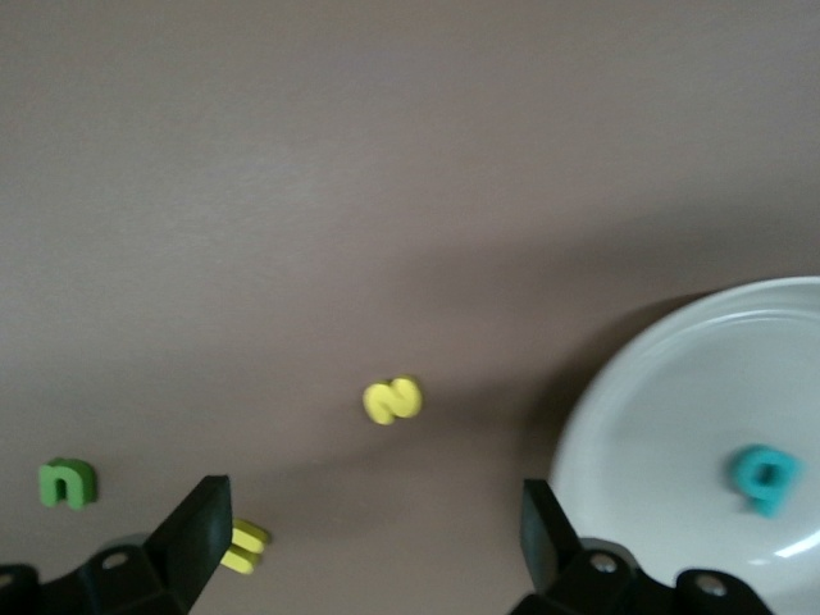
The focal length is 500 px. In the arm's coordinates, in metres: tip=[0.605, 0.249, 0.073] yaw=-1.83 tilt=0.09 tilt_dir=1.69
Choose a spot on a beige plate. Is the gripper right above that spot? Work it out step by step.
Beige plate: at (665, 383)
Spot straight below the gripper: (401, 410)
Error right in the image ≈ 0.121 m
Error up in the image ≈ 0.016 m
Image right, in the arm's axes = (cos(yaw), sin(yaw)) = (cos(-1.83), sin(-1.83)) = (-0.256, -0.967)
Image up, in the arm's axes = (-sin(yaw), cos(yaw)) = (0.967, -0.256)
Move = error right · image right + error up · image up = 0.121 · (-0.256, -0.967) + 0.016 · (0.967, -0.256) = (-0.016, -0.121) m
New position = tip + move = (0.605, 0.249) + (-0.016, -0.121) = (0.589, 0.128) m
Length of the move = √((-0.016)² + (-0.121)²) = 0.122 m
Lined up (within 0.02 m)? 0.122 ≥ 0.02, so no
